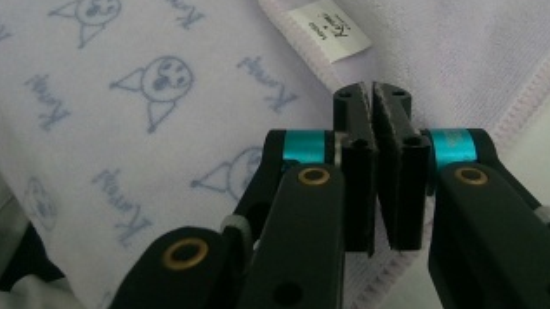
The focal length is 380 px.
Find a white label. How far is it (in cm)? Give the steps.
Location: (332, 26)
Edge pixels: (314, 40), (345, 16)
Span in pixels = sqrt((345 - 314)^2 + (40 - 16)^2) = 39 px
Real span ≈ 1.5 cm
Distance from the camera = focal length * real span / span in pixels = 380 * 1.5 / 39 = 14.6 cm
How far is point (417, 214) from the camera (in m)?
0.08
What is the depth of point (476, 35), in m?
0.14
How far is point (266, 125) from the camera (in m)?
0.13
